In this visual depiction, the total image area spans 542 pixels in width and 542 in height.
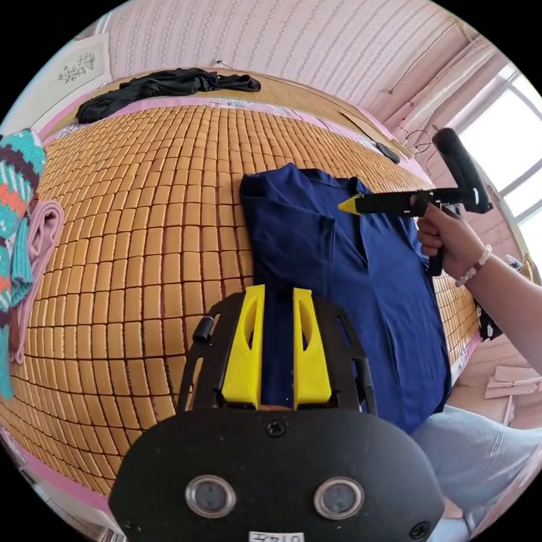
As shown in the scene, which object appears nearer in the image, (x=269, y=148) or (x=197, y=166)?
(x=197, y=166)

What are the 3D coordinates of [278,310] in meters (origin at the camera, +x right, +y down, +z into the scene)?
(0.010, 0.054, 0.247)

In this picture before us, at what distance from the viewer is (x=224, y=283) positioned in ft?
0.813

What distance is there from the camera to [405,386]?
0.251 meters

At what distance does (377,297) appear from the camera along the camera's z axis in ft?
1.032

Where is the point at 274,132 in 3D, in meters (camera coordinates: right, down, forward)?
(0.006, -0.442, 0.484)

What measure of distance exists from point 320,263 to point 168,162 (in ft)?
1.187

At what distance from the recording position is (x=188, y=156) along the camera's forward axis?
327 mm

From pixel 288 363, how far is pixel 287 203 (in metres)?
0.271

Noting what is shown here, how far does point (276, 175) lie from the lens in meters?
0.362

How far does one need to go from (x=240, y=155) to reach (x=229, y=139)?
0.082 m

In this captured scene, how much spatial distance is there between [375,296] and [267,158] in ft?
1.303

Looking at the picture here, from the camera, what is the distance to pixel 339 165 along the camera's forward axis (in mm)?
494

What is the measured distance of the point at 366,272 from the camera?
330 mm

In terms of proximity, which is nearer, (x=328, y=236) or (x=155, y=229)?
(x=155, y=229)

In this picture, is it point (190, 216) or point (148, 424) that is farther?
point (190, 216)

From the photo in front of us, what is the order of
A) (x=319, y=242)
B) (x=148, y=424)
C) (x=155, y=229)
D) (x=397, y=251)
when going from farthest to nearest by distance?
(x=397, y=251), (x=319, y=242), (x=155, y=229), (x=148, y=424)

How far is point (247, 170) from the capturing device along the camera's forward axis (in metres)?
0.362

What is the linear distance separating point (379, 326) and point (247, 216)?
0.307m

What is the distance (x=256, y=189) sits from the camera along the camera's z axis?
12.65 inches

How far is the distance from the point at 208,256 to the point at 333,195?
32.7 cm

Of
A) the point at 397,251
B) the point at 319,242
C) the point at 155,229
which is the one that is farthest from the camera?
the point at 397,251

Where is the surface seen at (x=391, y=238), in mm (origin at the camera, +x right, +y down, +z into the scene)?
(318, -93, 415)
